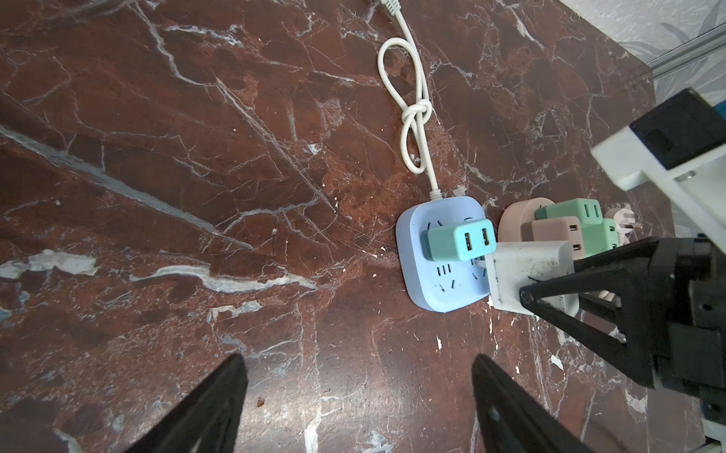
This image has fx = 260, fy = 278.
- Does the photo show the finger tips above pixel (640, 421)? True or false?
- true
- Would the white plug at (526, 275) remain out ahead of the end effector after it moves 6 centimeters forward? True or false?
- true
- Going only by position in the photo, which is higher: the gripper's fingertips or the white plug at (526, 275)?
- the white plug at (526, 275)
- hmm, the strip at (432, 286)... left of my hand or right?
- right
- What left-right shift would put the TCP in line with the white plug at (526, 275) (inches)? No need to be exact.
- right by 6 inches
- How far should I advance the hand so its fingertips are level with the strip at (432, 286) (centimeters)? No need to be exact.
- around 12 centimeters
